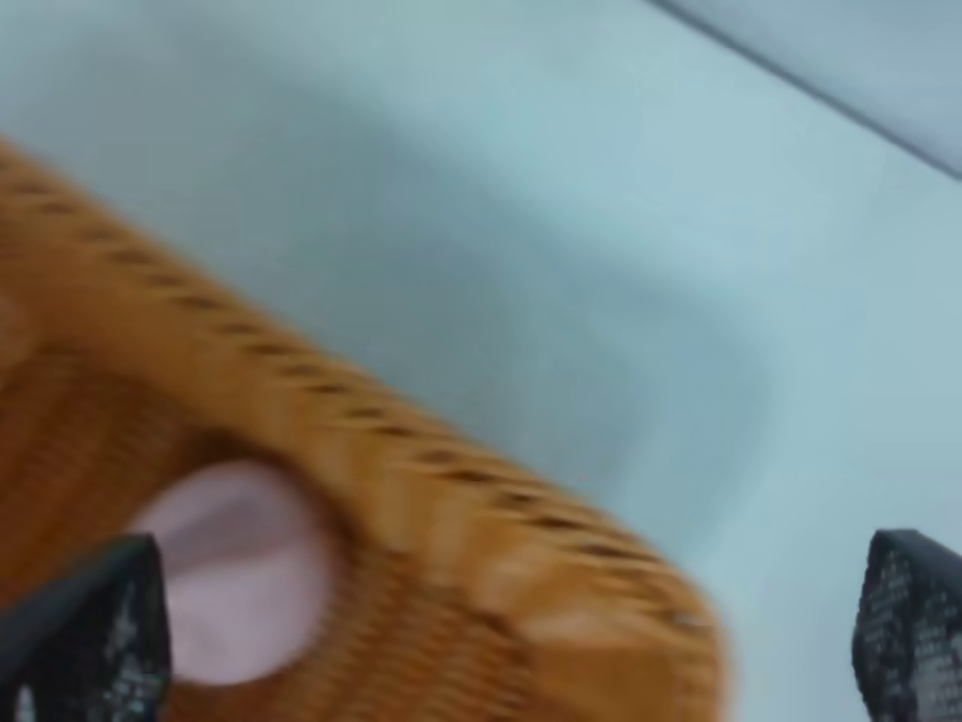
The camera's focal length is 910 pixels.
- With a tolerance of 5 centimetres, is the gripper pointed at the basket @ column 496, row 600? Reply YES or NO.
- NO.
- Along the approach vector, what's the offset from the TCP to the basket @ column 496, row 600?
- About 15.6 centimetres.
